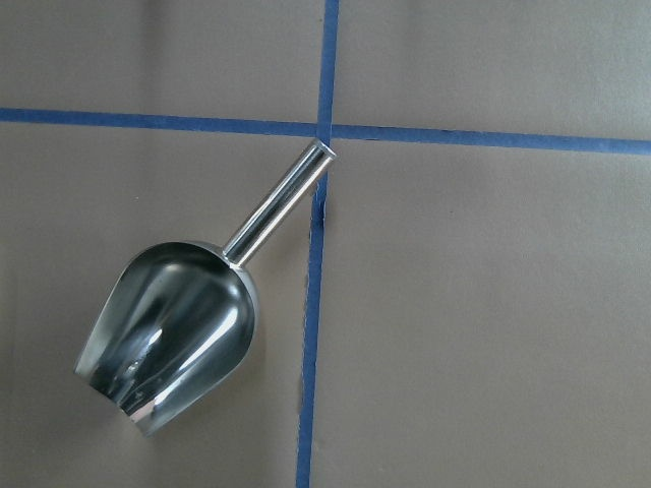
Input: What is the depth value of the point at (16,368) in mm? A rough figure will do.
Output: 349 mm
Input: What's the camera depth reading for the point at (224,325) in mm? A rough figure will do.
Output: 314 mm
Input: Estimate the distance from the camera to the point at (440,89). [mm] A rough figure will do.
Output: 341 mm
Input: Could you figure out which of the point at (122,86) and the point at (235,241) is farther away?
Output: the point at (122,86)
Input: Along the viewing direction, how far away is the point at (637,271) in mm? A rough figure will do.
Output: 339 mm
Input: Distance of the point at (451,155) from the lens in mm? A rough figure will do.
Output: 341 mm
